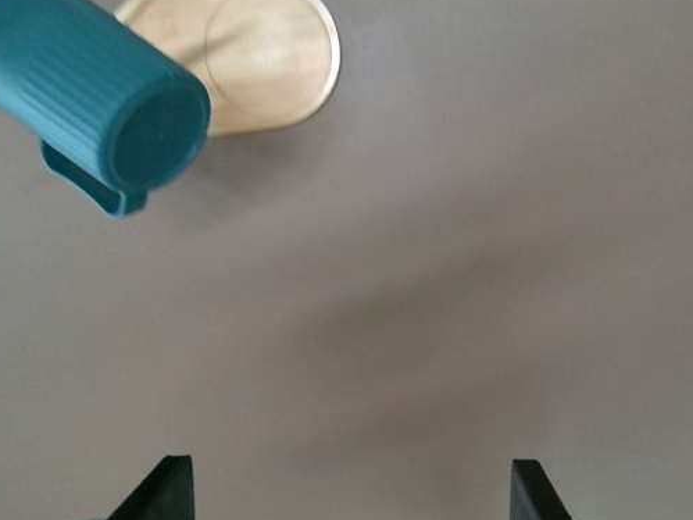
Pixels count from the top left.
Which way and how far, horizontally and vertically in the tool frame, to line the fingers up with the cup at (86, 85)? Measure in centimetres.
left by 14.6, up by 14.3

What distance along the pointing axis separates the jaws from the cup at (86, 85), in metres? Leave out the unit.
0.124

